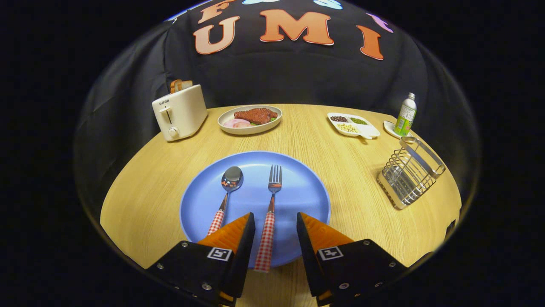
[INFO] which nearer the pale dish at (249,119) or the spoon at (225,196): spoon
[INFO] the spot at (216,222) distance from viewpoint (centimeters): 13.6
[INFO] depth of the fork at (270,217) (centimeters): 15.3
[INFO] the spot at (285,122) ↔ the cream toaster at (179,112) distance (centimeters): 32.5
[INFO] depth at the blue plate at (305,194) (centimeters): 19.8
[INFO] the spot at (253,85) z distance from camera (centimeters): 62.5
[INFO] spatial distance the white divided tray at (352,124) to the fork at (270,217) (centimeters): 38.9
